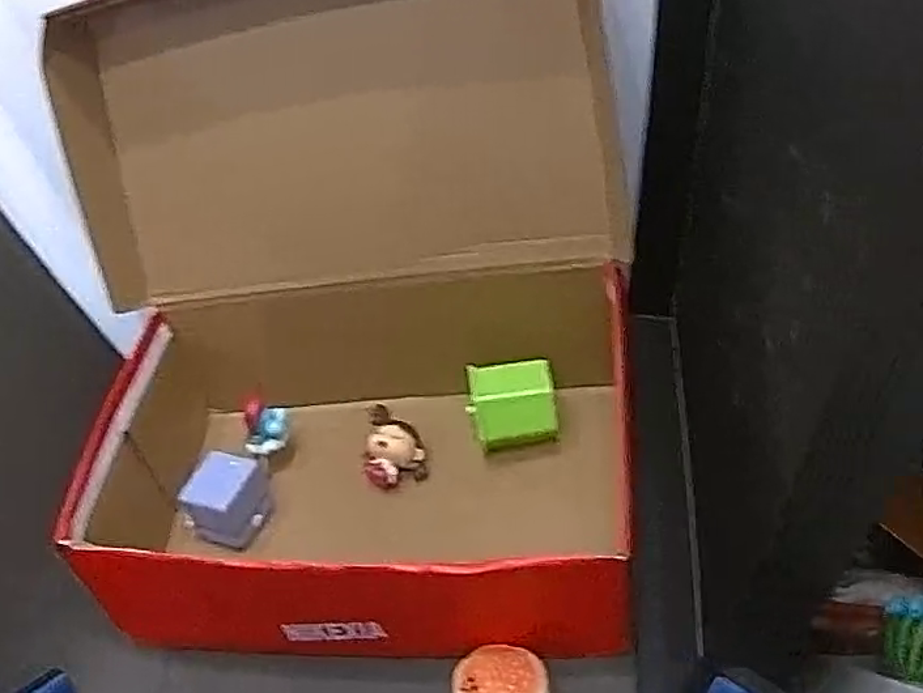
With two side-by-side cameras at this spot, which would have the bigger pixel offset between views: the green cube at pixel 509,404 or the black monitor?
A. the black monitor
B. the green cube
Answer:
A
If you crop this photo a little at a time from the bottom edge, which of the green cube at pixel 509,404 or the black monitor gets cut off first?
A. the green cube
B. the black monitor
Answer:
A
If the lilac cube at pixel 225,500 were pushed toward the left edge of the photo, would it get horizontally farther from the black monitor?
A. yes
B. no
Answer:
A
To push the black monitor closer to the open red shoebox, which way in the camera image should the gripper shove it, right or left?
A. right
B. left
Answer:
B
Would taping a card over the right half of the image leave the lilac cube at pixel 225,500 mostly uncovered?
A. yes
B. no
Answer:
A
